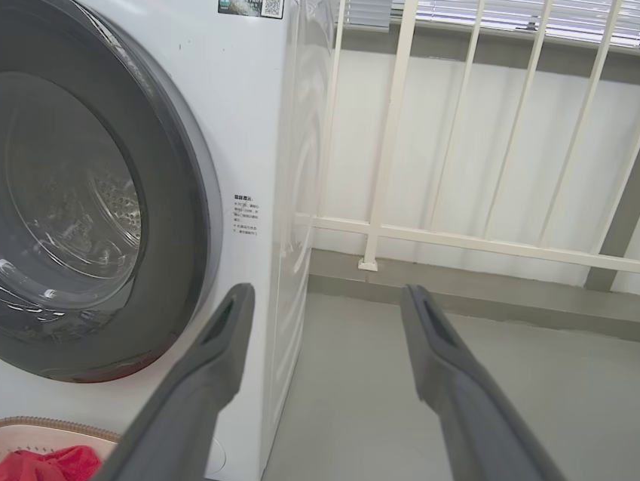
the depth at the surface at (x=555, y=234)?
141.6cm.

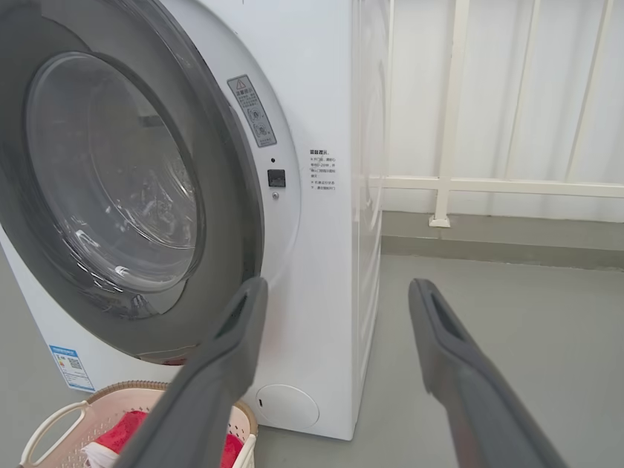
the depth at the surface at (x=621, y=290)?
99.8cm.

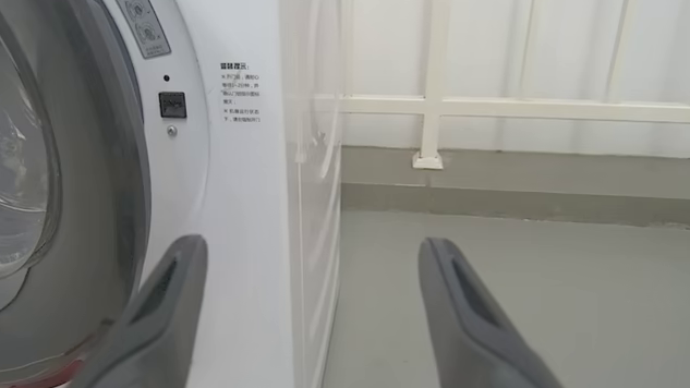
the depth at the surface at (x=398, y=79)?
137.4cm.

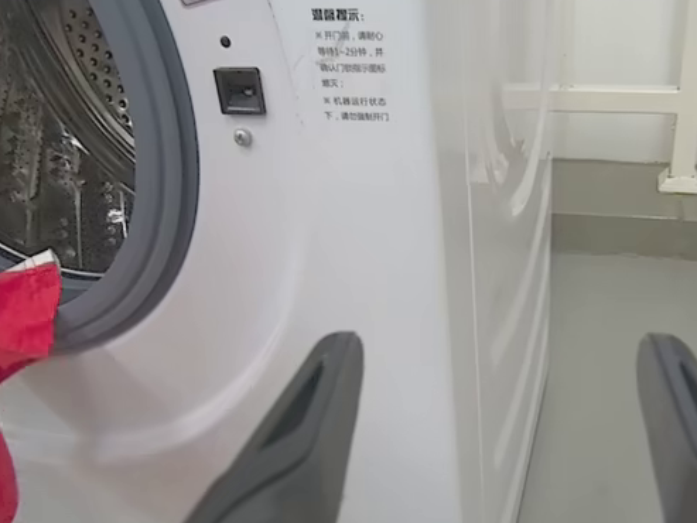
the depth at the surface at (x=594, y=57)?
117.1cm.

